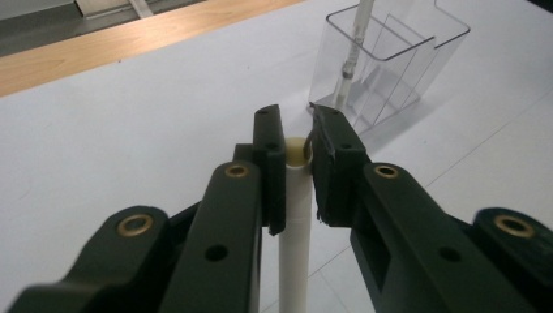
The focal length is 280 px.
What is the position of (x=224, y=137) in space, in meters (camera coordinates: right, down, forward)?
(-0.049, -0.018, 0.270)

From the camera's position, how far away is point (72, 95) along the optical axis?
0.283m

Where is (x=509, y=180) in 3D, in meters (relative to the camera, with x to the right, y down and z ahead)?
(0.222, 0.023, 0.267)

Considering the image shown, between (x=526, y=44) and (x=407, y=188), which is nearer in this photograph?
(x=407, y=188)

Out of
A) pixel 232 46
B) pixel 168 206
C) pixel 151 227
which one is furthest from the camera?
pixel 232 46

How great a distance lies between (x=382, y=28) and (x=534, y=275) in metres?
0.259

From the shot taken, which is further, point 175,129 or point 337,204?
point 175,129

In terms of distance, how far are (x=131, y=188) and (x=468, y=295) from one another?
24.2cm

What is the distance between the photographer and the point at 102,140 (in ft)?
0.845

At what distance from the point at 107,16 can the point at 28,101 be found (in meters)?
1.408

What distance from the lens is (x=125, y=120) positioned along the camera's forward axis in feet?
0.892

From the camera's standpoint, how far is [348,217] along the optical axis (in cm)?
9.1

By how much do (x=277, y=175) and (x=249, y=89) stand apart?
23.4 centimetres

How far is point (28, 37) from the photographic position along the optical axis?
1.237 meters

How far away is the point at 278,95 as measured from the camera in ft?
1.000

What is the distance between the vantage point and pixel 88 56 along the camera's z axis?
1.131 ft

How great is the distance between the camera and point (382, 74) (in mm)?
204
